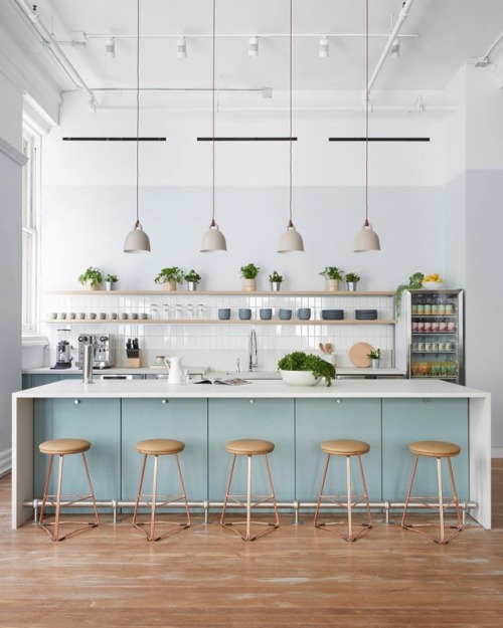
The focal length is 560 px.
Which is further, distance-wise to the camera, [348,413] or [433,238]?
[433,238]

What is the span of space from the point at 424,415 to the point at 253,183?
368cm

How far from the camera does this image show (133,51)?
5633 mm

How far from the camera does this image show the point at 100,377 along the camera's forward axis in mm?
6102

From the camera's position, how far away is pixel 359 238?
14.2ft

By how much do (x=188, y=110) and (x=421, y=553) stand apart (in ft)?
17.2

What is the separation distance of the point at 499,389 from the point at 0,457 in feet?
16.2

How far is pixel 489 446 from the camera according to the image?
373 cm

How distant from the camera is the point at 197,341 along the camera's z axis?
6.58 metres

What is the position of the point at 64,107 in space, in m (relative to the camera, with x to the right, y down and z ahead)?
(-2.18, -2.42, 6.59)

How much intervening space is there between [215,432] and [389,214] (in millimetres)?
3831

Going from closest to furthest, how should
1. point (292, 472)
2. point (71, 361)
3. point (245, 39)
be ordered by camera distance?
point (292, 472) → point (245, 39) → point (71, 361)

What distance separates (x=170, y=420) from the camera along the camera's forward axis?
394 cm

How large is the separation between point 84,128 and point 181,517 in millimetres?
4756

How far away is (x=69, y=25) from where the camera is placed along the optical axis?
516 cm

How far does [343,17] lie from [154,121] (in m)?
2.54

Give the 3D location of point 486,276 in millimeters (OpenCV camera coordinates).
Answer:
(2470, -391, 5934)

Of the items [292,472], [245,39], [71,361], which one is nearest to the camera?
[292,472]

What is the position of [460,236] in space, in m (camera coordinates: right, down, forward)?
(2.25, -0.83, 6.08)

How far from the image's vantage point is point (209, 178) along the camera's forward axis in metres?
6.60

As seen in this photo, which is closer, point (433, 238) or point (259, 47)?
point (259, 47)

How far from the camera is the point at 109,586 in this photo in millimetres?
2844

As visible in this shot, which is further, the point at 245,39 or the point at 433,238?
the point at 433,238
